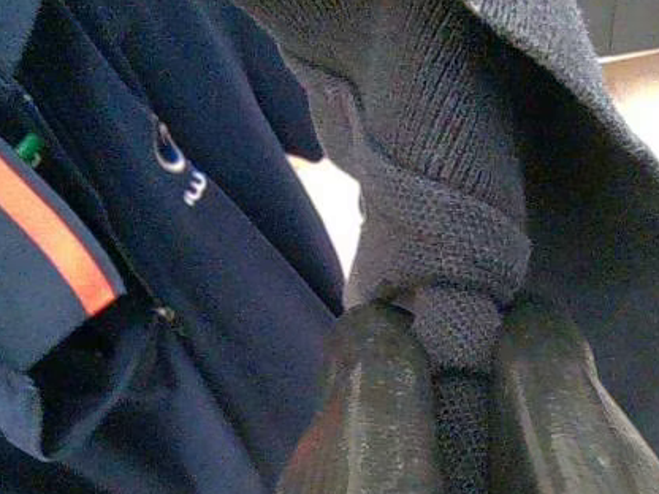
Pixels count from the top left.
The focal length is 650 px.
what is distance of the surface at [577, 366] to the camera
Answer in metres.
0.069 metres.
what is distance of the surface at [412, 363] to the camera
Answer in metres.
0.075 metres.
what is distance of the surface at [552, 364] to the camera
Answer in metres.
0.070 metres.
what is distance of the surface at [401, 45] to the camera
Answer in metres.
0.083 metres.
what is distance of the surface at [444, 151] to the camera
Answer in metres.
0.081 metres.
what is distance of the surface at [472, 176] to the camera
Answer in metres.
0.082 metres.
